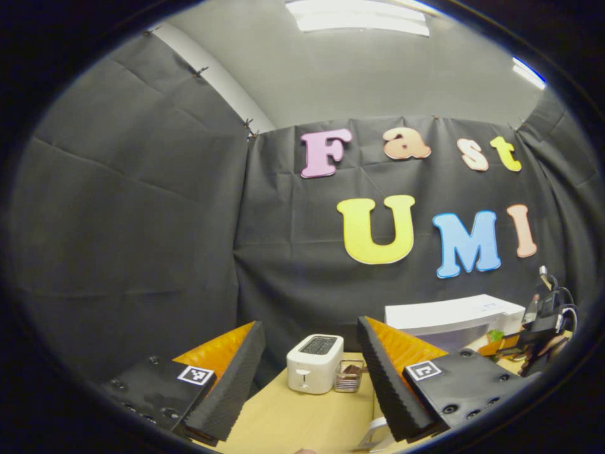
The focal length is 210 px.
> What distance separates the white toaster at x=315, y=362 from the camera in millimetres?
416
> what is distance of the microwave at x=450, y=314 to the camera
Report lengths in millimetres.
415
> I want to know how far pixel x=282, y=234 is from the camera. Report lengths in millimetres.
912
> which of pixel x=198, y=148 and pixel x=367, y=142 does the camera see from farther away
pixel x=367, y=142
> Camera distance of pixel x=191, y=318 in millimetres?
597
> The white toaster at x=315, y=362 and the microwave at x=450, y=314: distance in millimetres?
416
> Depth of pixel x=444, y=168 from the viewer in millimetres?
800
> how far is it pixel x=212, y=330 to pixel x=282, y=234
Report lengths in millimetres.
577
